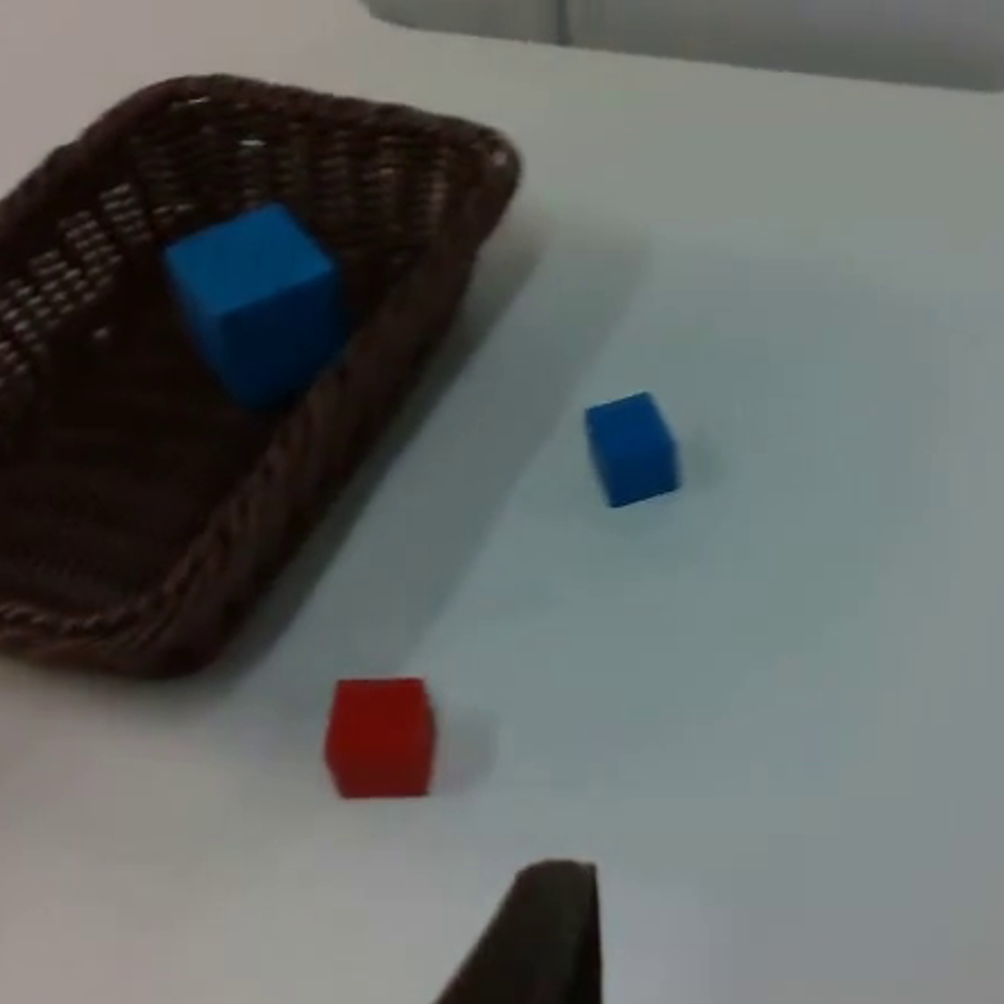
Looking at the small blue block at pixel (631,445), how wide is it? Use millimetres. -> ~32 mm.
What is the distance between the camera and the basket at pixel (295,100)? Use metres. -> ~0.617 m.
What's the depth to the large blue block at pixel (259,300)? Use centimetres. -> ~53.0 cm.
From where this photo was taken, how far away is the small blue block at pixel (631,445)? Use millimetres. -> ~522 mm.
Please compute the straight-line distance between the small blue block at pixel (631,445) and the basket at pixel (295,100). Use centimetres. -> ~24.0 cm.
